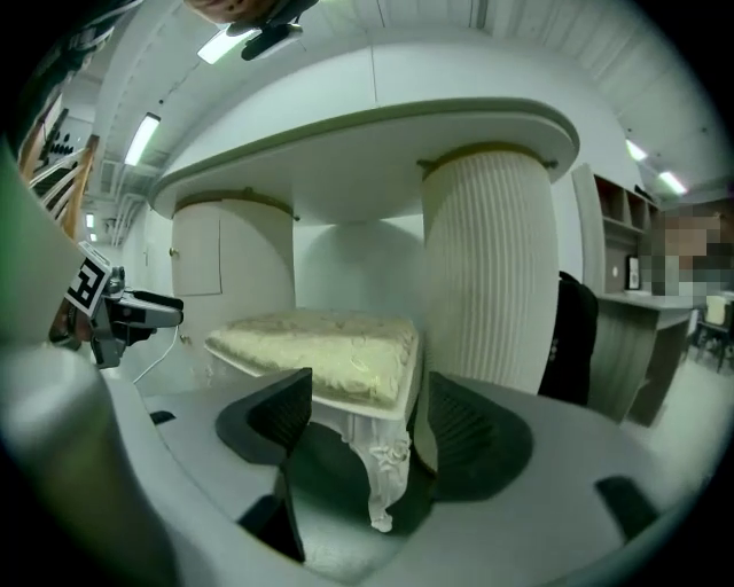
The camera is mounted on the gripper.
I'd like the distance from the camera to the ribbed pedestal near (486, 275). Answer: 23.1 cm or so.
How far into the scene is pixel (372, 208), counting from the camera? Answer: About 57.1 cm.
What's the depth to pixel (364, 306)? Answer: Roughly 79.0 cm from the viewpoint.
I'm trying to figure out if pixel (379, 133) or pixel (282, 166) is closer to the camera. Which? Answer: Pixel (379, 133) is in front.
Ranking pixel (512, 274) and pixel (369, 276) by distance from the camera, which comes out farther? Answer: The farther one is pixel (369, 276).
